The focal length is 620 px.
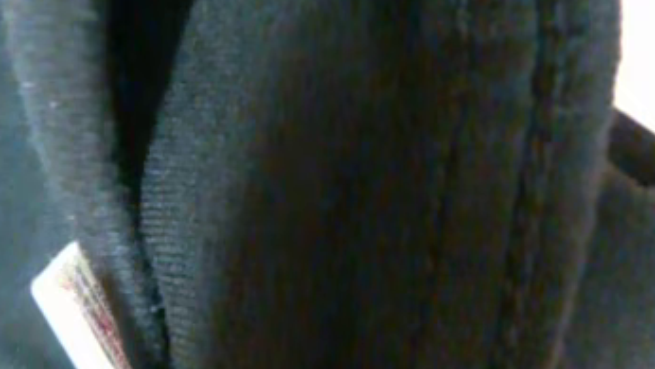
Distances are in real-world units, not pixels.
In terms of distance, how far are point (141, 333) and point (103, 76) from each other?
0.126 ft

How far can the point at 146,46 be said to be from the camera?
0.094 metres

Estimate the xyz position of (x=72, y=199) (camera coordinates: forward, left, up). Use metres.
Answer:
(0.091, 0.038, -0.002)

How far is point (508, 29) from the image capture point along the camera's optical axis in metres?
0.080

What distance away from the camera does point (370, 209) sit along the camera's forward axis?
0.276 ft

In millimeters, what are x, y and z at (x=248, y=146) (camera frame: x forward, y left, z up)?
(86, 11, 5)

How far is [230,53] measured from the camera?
8.9 cm

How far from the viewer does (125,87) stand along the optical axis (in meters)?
0.093

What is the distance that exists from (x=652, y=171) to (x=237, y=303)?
8.4 centimetres

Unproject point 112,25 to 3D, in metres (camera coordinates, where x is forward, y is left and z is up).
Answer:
(0.094, 0.032, 0.024)

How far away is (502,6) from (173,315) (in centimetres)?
5.9

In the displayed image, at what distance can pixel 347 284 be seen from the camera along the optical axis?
0.083 m

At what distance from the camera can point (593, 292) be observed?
9.7 centimetres

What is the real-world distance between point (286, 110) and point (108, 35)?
0.031 metres

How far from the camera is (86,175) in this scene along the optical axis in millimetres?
90

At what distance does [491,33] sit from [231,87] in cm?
3.5

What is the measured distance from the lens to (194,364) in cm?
8.0

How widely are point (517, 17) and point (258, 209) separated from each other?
4.1cm
